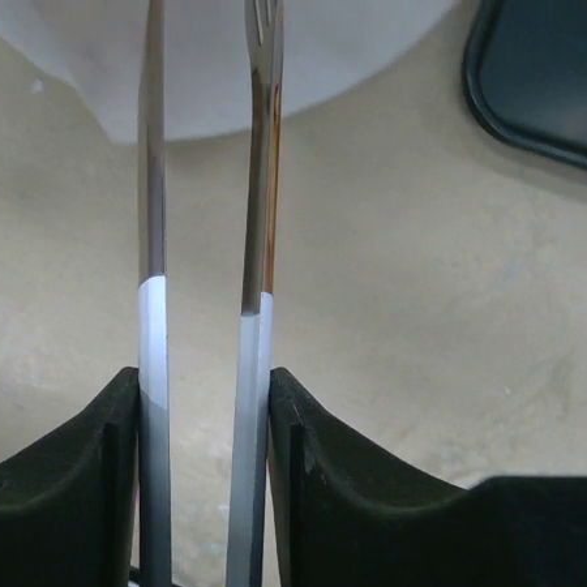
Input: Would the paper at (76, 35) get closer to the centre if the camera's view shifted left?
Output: yes
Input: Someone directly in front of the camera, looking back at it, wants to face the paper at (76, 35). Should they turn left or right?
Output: right
